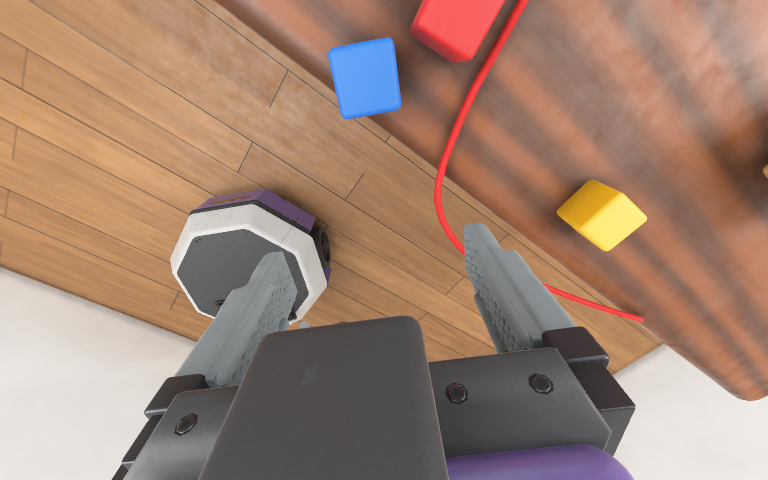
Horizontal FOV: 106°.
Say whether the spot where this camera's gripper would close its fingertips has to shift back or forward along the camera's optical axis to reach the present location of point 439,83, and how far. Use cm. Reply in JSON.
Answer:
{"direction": "forward", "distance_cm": 11.1}

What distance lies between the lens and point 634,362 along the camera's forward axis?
64.64 inches

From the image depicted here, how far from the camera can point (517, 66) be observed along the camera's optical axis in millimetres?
264

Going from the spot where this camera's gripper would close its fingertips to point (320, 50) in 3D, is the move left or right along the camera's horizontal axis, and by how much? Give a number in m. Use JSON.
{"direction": "left", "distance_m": 0.051}

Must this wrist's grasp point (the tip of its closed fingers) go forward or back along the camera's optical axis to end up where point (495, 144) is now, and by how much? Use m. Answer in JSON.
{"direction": "forward", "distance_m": 0.140}

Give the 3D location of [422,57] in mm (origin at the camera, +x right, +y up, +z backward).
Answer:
(34, 162, -258)

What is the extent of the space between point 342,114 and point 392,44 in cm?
6.1

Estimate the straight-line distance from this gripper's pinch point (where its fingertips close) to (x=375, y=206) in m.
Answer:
0.97

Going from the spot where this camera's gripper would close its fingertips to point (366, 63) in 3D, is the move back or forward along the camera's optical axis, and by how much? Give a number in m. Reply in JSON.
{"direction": "forward", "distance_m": 0.058}

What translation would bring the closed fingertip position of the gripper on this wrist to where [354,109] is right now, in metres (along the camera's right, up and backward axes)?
(-0.019, 0.114, -0.073)

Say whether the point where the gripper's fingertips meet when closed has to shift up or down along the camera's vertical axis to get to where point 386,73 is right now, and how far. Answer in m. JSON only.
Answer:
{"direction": "up", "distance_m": 0.136}

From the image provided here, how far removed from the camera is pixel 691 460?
4.251 feet

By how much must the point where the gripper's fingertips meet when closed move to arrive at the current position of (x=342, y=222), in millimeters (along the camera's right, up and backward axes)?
(-160, 80, -992)

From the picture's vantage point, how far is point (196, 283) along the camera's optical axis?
37.87 inches

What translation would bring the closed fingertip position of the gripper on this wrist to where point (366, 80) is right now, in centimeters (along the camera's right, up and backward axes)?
(-0.9, 13.2, -6.4)

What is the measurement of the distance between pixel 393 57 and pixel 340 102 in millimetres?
51

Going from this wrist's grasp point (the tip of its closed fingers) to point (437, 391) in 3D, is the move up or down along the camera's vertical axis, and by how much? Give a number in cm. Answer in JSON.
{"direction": "down", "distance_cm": 2.2}

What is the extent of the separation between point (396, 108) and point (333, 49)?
6.1cm

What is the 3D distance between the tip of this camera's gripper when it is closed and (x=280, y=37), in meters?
0.22

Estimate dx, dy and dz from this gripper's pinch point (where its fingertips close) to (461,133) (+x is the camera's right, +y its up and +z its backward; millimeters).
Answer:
(82, 117, -133)
